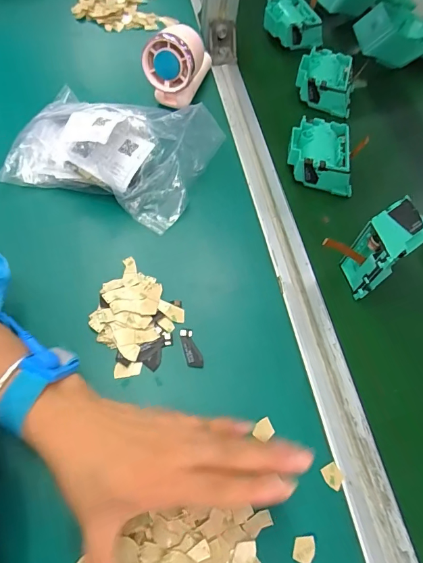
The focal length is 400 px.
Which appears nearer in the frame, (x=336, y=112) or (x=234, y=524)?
(x=234, y=524)

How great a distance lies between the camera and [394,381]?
0.427m

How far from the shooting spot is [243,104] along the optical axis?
1.684 feet

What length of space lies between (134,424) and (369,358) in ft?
0.923

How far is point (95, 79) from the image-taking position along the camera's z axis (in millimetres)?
602

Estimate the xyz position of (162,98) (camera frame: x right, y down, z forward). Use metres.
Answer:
(-0.059, -0.220, 0.483)

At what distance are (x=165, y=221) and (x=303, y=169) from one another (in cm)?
16.4

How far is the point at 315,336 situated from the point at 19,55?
1.782 ft

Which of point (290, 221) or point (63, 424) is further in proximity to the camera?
point (290, 221)

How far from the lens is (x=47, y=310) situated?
35.6cm

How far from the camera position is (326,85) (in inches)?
19.66

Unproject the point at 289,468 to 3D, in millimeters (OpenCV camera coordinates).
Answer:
(48, 115, 247)

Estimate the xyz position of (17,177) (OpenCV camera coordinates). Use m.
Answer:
(-0.194, -0.104, 0.400)

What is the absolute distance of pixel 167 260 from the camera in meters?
0.386

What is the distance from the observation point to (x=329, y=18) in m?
0.639

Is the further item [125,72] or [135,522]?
[125,72]

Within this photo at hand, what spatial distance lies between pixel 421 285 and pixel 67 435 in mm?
374

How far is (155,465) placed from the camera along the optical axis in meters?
0.246

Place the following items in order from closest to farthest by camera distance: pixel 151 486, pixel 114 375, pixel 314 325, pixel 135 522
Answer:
pixel 151 486
pixel 135 522
pixel 114 375
pixel 314 325

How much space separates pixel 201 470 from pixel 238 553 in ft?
0.255

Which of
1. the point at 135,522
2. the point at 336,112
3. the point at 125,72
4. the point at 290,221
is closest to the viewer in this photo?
the point at 135,522

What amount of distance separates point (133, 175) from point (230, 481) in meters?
0.286

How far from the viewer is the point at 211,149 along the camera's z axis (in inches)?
17.14
